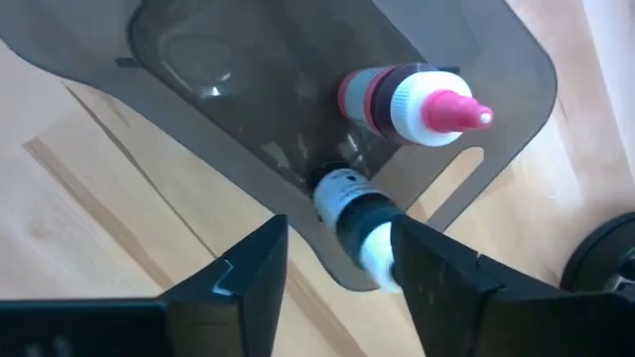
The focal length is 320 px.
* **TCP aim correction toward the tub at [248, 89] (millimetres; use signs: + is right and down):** (-53, -37)
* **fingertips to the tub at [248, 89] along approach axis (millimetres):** 112
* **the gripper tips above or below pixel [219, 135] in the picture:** below
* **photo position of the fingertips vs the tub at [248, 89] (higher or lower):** lower
